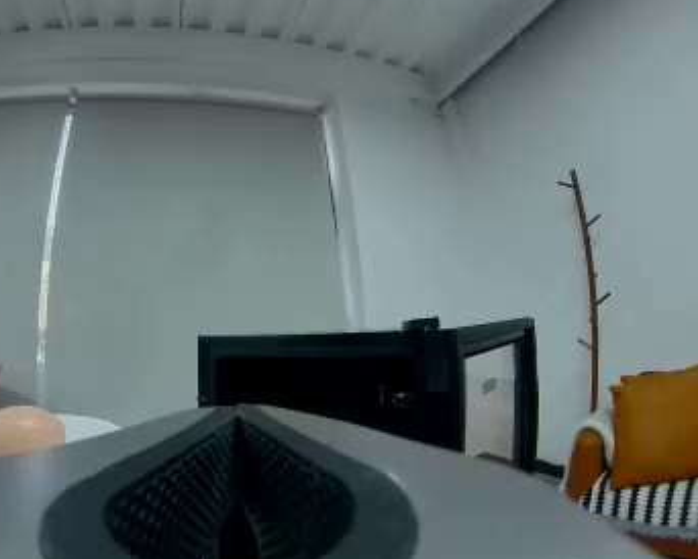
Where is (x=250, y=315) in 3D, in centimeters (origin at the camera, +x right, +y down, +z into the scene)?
(-52.4, 20.1, 161.2)

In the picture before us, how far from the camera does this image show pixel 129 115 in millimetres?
1406

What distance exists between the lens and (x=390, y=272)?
190.7cm

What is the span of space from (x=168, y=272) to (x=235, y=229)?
0.458 meters

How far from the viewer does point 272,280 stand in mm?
1711

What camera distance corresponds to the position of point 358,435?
90 millimetres

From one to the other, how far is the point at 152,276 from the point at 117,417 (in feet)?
2.511

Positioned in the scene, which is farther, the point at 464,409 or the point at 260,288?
the point at 260,288

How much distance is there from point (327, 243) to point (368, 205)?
34.4cm

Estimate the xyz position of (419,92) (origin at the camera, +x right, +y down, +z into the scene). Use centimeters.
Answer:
(64.0, -145.5, 232.7)

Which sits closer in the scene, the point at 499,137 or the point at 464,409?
the point at 464,409

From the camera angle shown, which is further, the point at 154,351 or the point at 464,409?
the point at 154,351

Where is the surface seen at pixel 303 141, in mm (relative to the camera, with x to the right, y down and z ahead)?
(-274, -940, 1990)

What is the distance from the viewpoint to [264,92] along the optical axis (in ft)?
5.804

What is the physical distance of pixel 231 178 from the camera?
5.527 ft

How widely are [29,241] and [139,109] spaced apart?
107.9 centimetres

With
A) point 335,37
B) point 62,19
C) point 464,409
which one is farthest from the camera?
point 335,37

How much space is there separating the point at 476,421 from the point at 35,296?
1.839 meters

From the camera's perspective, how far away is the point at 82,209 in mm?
1211

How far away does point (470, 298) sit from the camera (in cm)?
222.9

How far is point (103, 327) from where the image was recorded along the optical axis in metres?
1.204

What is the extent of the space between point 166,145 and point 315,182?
98.4 cm

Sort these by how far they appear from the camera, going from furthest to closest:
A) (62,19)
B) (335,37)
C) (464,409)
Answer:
(335,37) > (62,19) > (464,409)
